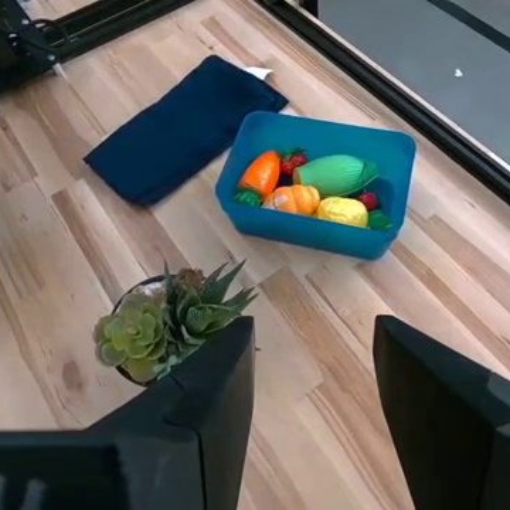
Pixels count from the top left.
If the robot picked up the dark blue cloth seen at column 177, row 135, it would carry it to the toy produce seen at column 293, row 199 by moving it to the right in the frame.
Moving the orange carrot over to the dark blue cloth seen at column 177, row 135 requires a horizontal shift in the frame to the left.
